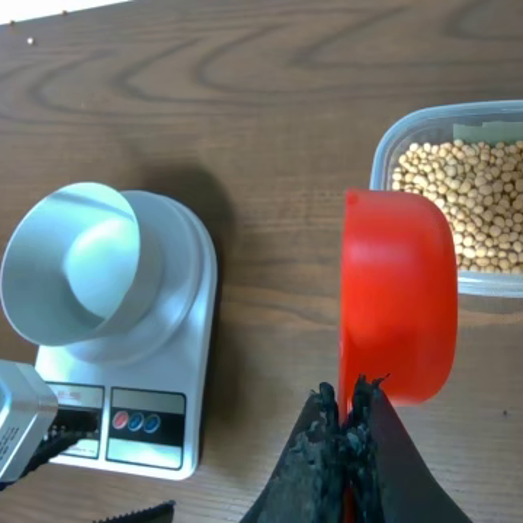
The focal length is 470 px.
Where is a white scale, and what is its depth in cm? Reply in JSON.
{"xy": [125, 375], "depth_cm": 36.6}
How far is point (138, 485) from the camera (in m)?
0.36
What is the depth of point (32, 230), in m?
0.35
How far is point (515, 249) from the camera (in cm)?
28.9
